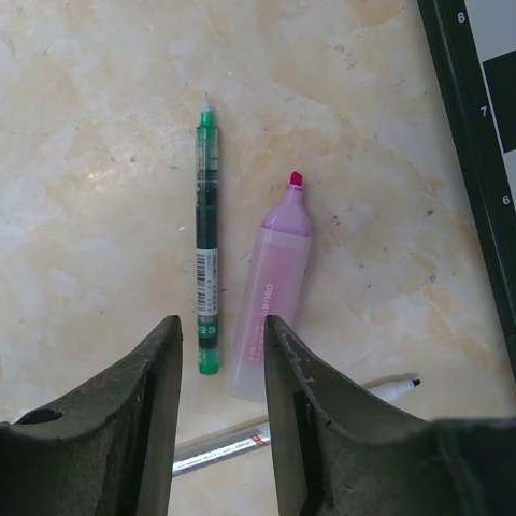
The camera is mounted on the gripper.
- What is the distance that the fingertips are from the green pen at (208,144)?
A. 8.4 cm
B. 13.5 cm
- A
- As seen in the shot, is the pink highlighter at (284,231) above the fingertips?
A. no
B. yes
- B
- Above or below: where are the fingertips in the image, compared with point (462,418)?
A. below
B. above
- B
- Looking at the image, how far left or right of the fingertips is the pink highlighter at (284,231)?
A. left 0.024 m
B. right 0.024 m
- B
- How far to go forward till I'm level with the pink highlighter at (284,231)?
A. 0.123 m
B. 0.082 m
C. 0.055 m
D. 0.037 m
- C
